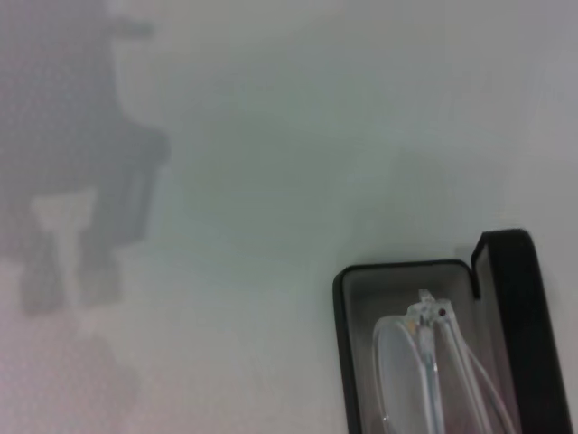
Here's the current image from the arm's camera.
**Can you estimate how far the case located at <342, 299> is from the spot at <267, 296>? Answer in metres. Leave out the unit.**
0.037

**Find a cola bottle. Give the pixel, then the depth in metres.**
Not in view.

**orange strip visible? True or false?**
False.

